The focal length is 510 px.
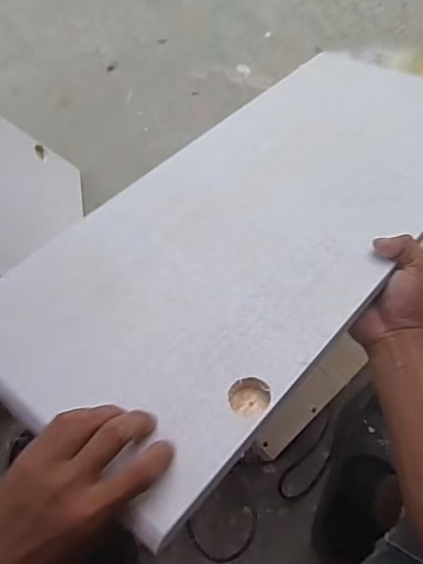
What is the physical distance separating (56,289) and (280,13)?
42.75 inches

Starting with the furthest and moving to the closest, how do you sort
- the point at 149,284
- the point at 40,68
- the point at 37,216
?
the point at 40,68
the point at 37,216
the point at 149,284

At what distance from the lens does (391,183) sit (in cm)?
58.4

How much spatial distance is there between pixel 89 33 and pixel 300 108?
0.823 meters

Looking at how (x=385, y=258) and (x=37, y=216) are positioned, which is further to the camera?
(x=37, y=216)

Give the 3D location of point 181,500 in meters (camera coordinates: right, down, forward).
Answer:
(-0.021, 0.158, 0.370)

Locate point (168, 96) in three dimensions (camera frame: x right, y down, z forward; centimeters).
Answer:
(-9.7, -42.4, 119.8)

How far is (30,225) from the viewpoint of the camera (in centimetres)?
87.8

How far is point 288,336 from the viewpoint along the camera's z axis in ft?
1.481

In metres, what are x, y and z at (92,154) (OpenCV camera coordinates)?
(-0.255, -0.272, 1.126)

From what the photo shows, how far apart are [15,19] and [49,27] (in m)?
0.094

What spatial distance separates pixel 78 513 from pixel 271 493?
56.0 cm

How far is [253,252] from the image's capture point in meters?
0.526

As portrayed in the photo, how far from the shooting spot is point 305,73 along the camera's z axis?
0.768 m

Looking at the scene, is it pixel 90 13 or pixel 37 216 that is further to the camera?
pixel 90 13

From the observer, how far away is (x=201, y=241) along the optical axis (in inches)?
21.57

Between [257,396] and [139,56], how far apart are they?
107.1 cm

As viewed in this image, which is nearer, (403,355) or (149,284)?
(403,355)

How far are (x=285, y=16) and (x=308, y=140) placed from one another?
2.600 ft

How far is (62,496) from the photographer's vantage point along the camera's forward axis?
1.128 feet

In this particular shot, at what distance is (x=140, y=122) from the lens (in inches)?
45.45

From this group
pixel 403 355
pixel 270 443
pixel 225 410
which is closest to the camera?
pixel 225 410

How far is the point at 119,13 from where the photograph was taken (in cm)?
133.3
